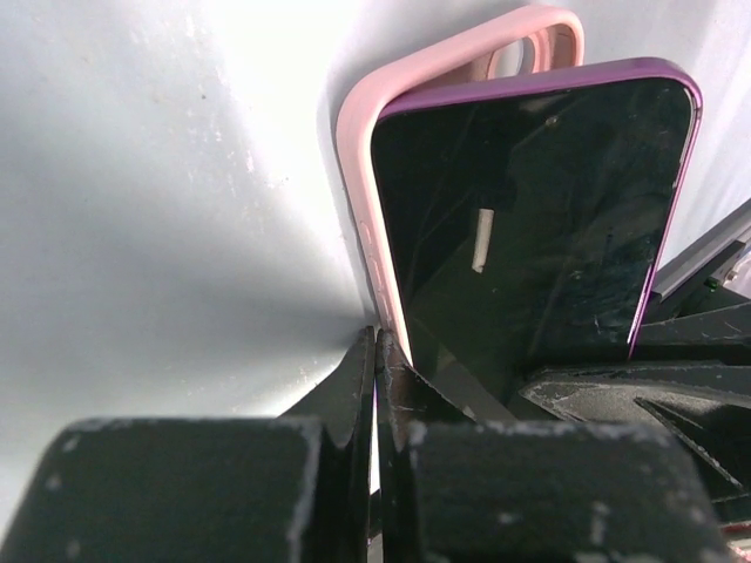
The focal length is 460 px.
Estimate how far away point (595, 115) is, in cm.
10.0
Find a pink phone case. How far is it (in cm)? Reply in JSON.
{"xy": [465, 58], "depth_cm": 10.5}
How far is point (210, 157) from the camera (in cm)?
8.9
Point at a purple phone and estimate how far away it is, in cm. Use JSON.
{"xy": [528, 188], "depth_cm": 11.1}
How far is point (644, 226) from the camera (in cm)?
12.1
